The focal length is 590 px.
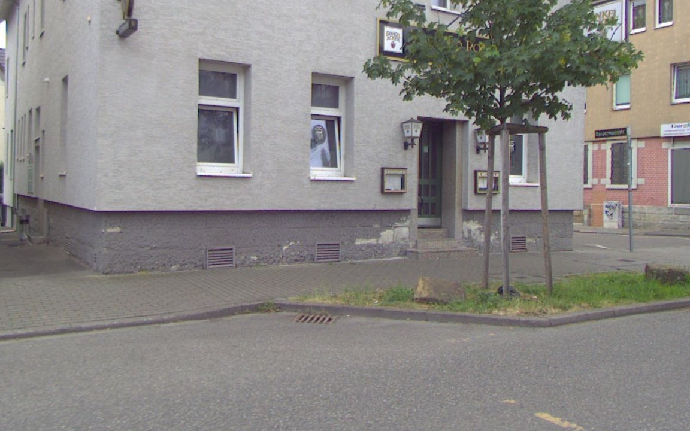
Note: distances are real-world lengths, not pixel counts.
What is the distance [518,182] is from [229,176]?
23.1 feet

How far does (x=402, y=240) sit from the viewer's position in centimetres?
1202

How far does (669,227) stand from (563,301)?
62.0 ft

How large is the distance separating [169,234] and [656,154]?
2245 cm

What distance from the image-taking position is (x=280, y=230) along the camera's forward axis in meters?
10.4

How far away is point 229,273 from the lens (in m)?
9.10

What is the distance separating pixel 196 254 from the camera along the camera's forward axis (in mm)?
9493

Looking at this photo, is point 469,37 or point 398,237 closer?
point 469,37

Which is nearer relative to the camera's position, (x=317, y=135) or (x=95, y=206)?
(x=95, y=206)

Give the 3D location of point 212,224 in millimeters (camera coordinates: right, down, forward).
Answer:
(-2196, 139, 9644)

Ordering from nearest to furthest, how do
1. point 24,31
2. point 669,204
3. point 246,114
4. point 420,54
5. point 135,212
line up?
point 420,54 < point 135,212 < point 246,114 < point 24,31 < point 669,204

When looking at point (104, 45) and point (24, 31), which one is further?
point (24, 31)

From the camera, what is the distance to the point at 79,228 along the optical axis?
9572mm

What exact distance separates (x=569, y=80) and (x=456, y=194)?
5.34 m

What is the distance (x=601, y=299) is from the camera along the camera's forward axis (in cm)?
803

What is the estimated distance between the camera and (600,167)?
27320 mm

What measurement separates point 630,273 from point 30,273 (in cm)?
952

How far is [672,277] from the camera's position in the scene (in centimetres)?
957

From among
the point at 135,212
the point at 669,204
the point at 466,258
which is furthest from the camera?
the point at 669,204

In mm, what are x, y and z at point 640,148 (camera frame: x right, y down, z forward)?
(12039, -2738, 25910)

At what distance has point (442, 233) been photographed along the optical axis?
12932 mm

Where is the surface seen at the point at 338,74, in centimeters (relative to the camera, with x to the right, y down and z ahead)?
(-13, -254, 1098)

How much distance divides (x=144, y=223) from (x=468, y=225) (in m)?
7.05
